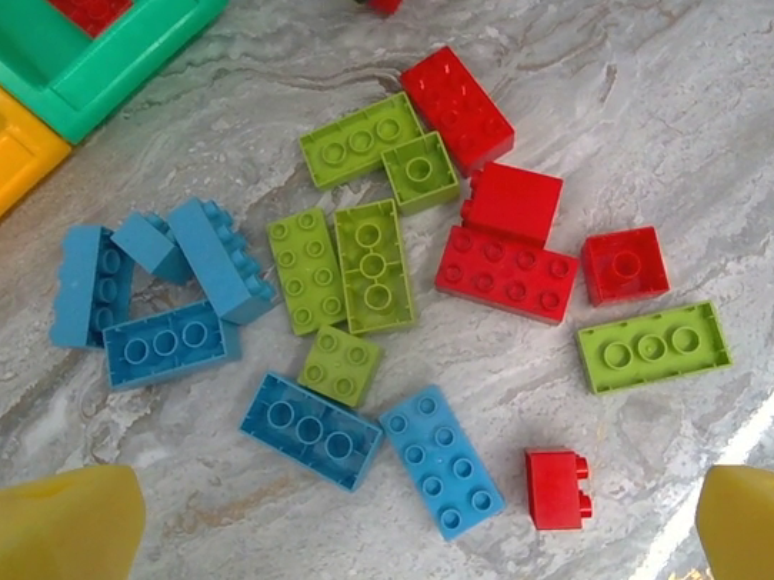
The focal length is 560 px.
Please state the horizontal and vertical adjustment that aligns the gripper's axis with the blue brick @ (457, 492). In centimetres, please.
Right 1.9 cm, down 12.1 cm
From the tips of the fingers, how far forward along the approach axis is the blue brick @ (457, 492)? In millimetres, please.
Roughly 120 mm
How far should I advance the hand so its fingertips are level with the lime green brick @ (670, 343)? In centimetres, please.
Roughly 15.9 cm
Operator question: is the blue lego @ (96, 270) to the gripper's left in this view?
Yes
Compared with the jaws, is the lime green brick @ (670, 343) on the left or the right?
Right
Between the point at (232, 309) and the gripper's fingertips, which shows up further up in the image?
The point at (232, 309)
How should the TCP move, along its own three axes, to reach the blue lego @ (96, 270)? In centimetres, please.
Left 16.5 cm, down 4.4 cm, forward 19.2 cm
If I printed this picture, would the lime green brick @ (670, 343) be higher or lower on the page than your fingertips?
Higher
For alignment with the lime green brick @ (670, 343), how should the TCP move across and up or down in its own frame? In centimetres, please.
Right 12.0 cm, down 6.6 cm
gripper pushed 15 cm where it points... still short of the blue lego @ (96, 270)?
Yes
